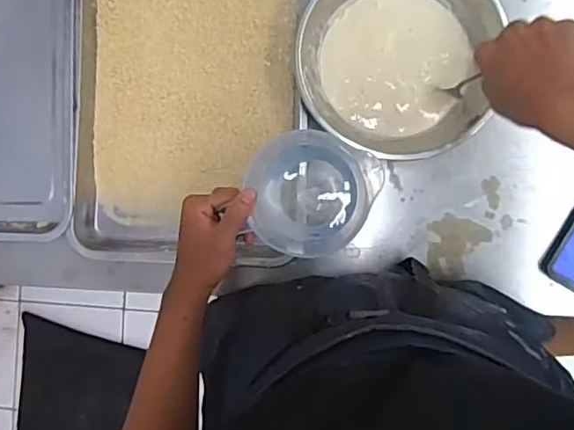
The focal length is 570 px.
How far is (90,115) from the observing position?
0.71m

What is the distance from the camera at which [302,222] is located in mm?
671

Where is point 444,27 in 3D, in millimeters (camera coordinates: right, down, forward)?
(189, -227, 693)

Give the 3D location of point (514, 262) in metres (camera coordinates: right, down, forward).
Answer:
(0.274, 0.056, 0.720)

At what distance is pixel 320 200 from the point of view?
67.8 cm

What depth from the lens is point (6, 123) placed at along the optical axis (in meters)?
0.74

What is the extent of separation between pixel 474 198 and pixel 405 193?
0.08 m

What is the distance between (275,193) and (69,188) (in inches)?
9.99

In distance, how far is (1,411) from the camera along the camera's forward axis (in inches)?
64.87

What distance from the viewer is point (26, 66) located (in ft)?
2.40

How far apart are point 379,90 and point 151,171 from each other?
0.995 ft

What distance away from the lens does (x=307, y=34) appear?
25.77 inches

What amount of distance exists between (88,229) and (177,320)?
0.22m

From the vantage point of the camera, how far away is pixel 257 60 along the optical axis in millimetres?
703

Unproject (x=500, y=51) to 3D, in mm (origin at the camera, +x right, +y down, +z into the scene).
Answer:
(177, -136, 481)

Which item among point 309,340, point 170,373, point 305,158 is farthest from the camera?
point 305,158

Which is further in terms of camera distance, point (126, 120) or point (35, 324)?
point (35, 324)

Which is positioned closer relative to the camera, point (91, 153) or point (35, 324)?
point (91, 153)

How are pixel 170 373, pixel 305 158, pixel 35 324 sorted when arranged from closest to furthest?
pixel 170 373 < pixel 305 158 < pixel 35 324

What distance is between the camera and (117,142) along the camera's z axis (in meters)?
0.72

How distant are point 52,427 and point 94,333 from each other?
0.31m

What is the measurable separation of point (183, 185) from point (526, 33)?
42.7 centimetres

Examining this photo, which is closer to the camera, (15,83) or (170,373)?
(170,373)
